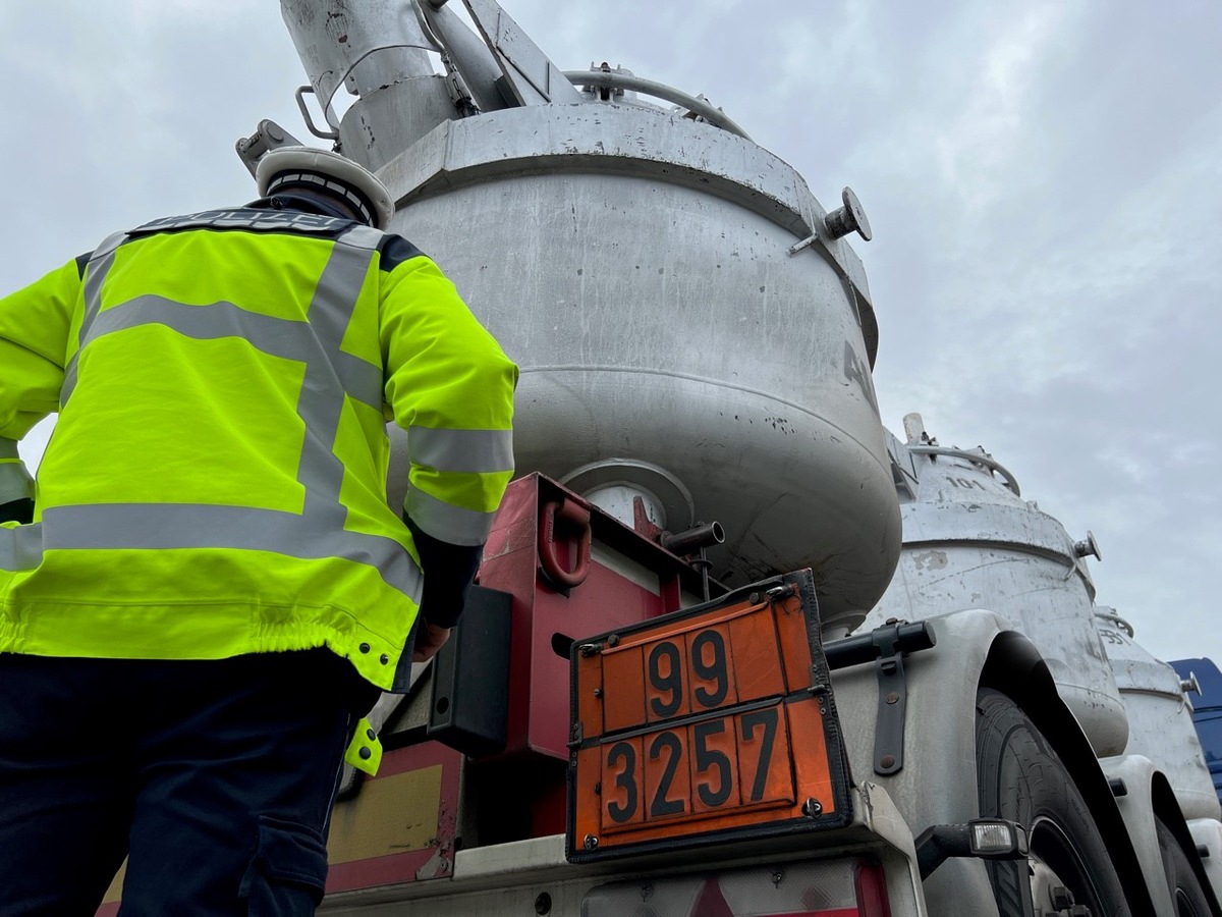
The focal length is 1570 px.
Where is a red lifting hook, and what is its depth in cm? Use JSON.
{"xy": [568, 533], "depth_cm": 297.8}
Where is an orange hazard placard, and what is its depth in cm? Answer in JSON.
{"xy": [707, 727], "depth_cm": 230.5}
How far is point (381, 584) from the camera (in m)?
2.04
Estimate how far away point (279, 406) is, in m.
2.11
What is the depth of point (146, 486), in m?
2.00
